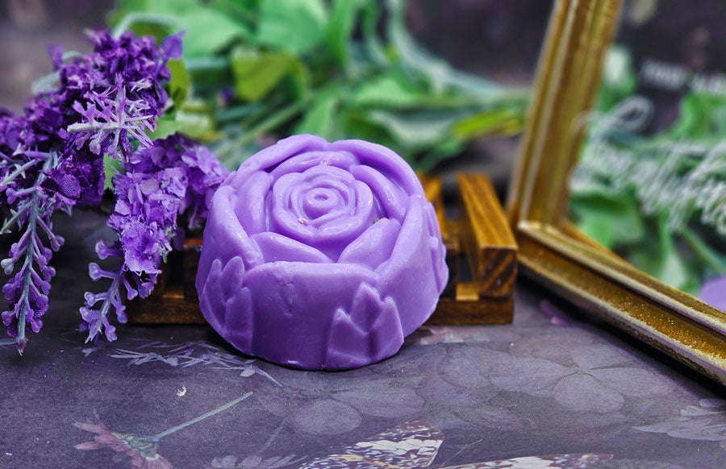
(1) In this picture, how far from the camera is the wooden slat at [488, 237] in meters? No need to be exact. Reply in plain English.
Solution: I'd say 0.36m.
(2) Measure the spot at [399, 257] to the dried lavender sprig at [151, 216], straight line. I need it in meters. No need to be exact. Reply in plain English.
Solution: They're about 0.07m apart.
(3) Compute the depth of the spot at [614, 337] in camera coordinates. I need it in meters. No need to be exact. Reply in plain English.
Solution: Its depth is about 0.35m.
(4) Give me the depth of the spot at [337, 153]. I need it in meters. No need to be exact. Reply in plain English.
Solution: Approximately 0.33m.
(5) If I'm looking through this camera, how far away is the dried lavender sprig at [151, 216] in meters? No need to be exact. Reply in plain English.
Solution: Somewhere near 0.31m.
(6) Give me the range from the camera to the lavender flower stem at [27, 271]. I need it in meters. No need to be exact. Reply in plain English.
Solution: That's 0.30m.
(7) Which is farther from the spot the photo was taken from, the purple rose-shaped soap or the spot at [606, 273]? Reply in plain English.
Solution: Probably the spot at [606, 273].
(8) I want to know how far the spot at [399, 257] is from the camera. I need it in meters. No need to be exact. Reply in plain English.
Solution: 0.31m, roughly.
